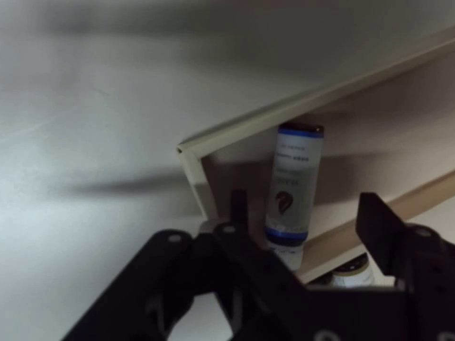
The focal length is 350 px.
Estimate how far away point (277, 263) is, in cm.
9.8
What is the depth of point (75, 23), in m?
0.158
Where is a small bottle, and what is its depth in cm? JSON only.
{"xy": [300, 136], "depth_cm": 17.6}
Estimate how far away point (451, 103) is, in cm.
22.7
